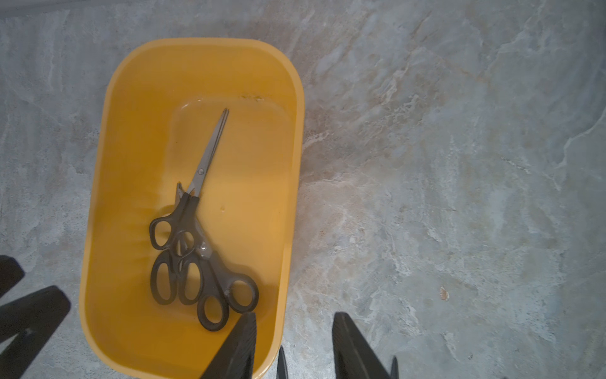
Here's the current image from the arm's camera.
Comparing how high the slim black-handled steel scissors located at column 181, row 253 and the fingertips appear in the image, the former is higher.
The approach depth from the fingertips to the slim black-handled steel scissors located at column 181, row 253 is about 4.7 in.
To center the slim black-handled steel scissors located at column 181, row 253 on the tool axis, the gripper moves 4.8 in to the left and 2.5 in down.
